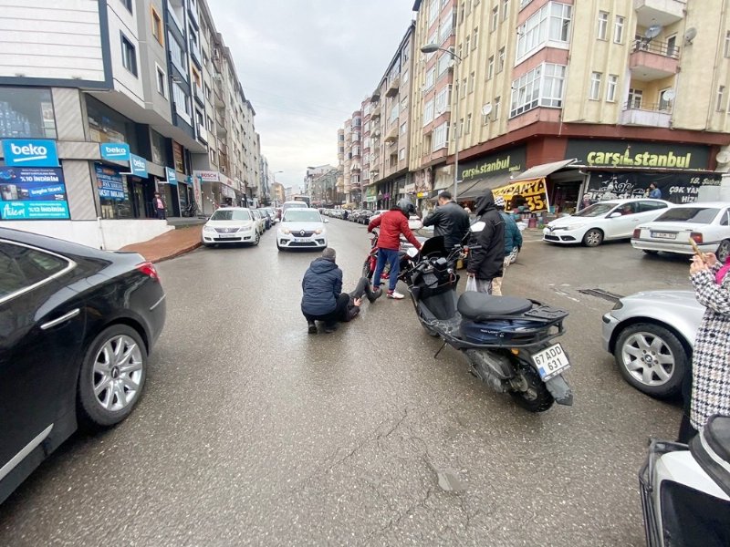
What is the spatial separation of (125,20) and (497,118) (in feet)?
66.9

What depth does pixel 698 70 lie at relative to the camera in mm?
18984

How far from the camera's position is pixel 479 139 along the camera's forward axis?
23844 millimetres

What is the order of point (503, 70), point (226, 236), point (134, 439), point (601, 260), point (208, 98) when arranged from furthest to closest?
1. point (208, 98)
2. point (503, 70)
3. point (226, 236)
4. point (601, 260)
5. point (134, 439)

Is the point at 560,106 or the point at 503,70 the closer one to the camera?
the point at 560,106

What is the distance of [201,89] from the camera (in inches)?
1091

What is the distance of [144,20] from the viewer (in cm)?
1580

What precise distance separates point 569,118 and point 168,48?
2255cm

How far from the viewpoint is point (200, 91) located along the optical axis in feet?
89.7

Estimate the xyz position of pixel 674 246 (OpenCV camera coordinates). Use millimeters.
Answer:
(8021, -697, 8688)

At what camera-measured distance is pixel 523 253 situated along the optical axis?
1102 cm

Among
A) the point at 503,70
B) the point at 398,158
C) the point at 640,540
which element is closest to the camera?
the point at 640,540

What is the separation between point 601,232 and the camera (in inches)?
456

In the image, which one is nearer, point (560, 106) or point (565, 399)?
point (565, 399)

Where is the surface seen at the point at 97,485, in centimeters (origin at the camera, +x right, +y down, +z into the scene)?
(-163, 129, 205)

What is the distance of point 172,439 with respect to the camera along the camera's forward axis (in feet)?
8.00

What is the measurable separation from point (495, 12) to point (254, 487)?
95.1 feet

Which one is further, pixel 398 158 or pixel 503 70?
pixel 398 158

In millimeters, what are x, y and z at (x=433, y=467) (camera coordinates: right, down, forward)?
(457, 1286, 2225)

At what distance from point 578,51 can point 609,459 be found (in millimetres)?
22287

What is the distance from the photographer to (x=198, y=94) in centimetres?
2652

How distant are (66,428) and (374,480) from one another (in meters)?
1.97

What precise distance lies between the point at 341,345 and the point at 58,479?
264 centimetres
